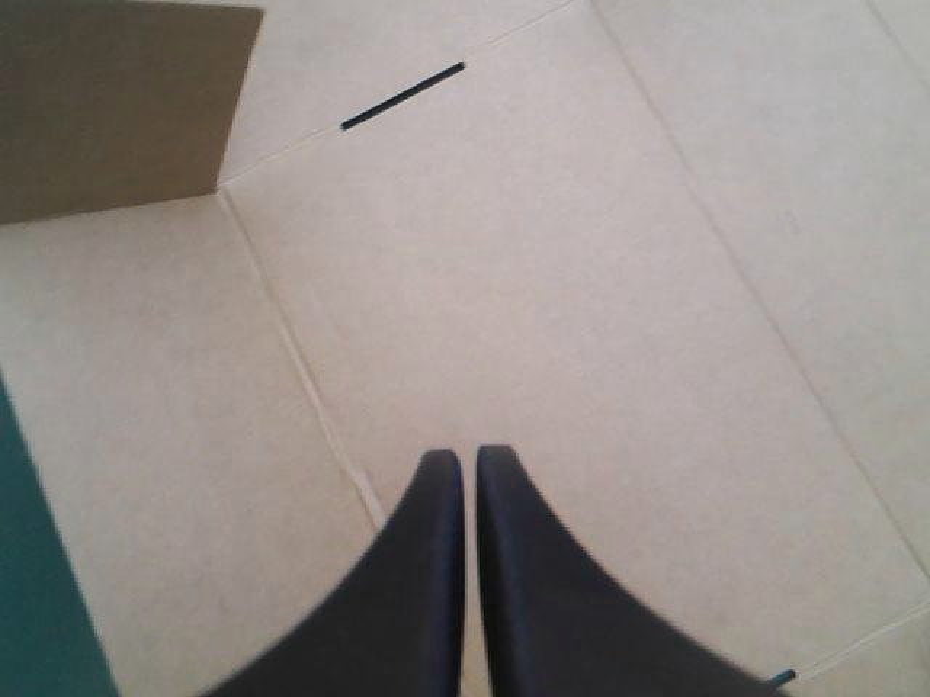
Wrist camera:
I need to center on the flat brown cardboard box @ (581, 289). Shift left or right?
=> right
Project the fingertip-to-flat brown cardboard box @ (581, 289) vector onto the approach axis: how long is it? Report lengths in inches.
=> 7.3
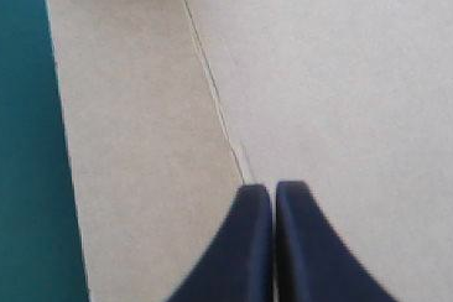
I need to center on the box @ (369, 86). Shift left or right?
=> right
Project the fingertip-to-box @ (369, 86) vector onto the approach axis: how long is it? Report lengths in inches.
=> 9.9
